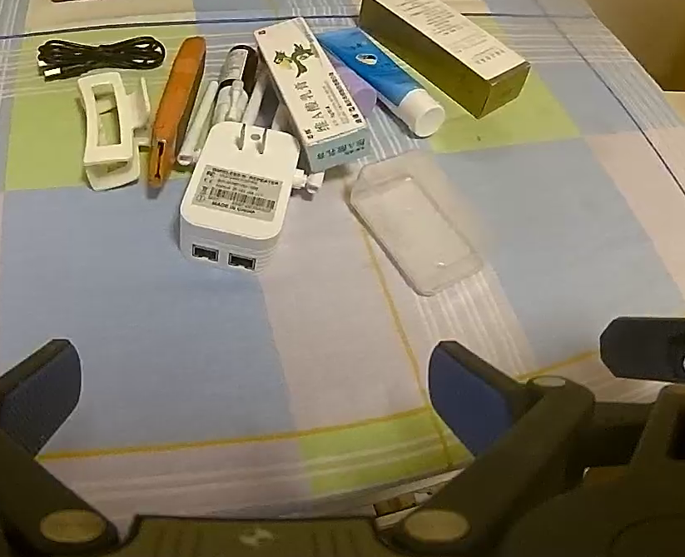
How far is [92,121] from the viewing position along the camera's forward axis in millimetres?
357

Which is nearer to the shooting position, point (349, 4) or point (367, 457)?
point (367, 457)

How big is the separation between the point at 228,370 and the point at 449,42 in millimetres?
312

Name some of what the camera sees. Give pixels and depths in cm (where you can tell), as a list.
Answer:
- gold-white box [443, 52]: 46.0 cm
- white charger [238, 199]: 33.6 cm
- green-white box [312, 93]: 37.6 cm
- clear plastic case [416, 224]
- white clip [111, 131]
- orange case [175, 109]: 36.3 cm

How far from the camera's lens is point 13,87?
394 mm

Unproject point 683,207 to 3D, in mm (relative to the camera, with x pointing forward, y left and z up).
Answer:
(463, -289, 49)

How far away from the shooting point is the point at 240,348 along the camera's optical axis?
32.5 cm

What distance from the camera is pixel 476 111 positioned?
18.43 inches

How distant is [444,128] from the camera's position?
1.496 feet

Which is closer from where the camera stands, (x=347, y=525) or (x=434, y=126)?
(x=347, y=525)

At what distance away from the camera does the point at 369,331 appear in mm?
347

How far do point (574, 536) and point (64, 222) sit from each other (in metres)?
0.34

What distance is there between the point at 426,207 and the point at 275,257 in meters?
0.11

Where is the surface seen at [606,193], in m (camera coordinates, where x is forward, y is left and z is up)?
(0.453, -0.209, 0.060)

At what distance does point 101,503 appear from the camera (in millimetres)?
263

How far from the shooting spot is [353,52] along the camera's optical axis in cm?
48.0

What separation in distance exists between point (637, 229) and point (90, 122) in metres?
0.40

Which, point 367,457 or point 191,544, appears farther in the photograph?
point 367,457
